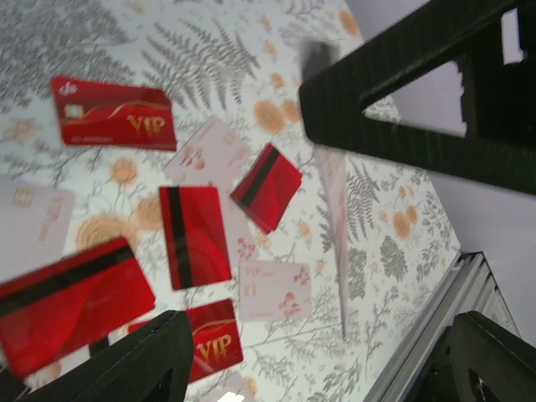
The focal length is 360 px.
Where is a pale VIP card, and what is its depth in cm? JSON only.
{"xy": [15, 213], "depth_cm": 22.5}
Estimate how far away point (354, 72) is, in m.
0.084
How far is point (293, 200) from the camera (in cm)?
39.6
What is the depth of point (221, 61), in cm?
38.0
